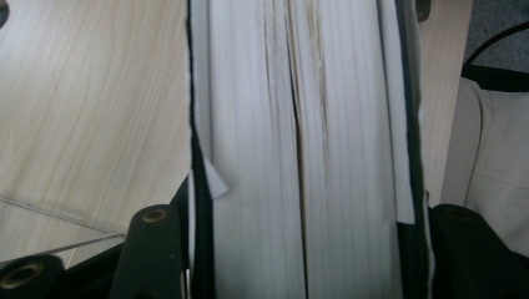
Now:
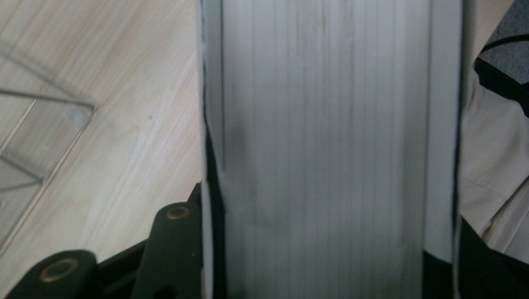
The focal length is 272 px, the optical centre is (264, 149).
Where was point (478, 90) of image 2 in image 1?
[483, 95]
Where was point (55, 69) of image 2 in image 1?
[89, 211]
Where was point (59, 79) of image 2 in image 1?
[93, 219]
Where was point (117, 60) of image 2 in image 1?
[137, 187]
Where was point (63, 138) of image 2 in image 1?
hidden
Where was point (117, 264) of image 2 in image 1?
on the gripper
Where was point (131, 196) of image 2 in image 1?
out of view
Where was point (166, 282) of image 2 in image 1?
on the gripper
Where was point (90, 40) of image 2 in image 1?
[112, 178]
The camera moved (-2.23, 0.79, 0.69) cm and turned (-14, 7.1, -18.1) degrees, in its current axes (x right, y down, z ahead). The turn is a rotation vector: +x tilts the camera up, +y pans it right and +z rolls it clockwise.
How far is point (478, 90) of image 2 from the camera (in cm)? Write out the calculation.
Match in image 1: (483, 95)
Lens distortion: small
With the camera's turn undone = (483, 95) rotated by (14, -7.1, 18.1) degrees = (456, 96)
Parallax in x = 456 − 478 = -22 px
Pixels from centre = 456 − 264 = 192 px
Depth = (focal length × move right − pixels from centre × move ahead) ÷ parallax = (272 × (-2.23) − 192 × 0.69) ÷ (-22) = (-606.56 − 132.48) ÷ (-22) = -739.04 ÷ (-22) = 33.6 cm
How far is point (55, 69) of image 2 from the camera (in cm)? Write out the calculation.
Match in image 1: (89, 211)
Lens distortion: small
With the camera's turn undone = (89, 211) rotated by (14, -7.1, 18.1) degrees = (36, 79)
Parallax in x = 36 − 55 = -19 px
Pixels from centre = 36 − 264 = -228 px
Depth = (focal length × move right − pixels from centre × move ahead) ÷ parallax = (272 × (-2.23) − (-228) × 0.69) ÷ (-19) = (-606.56 − (-157.32)) ÷ (-19) = -449.24 ÷ (-19) = 23.6 cm
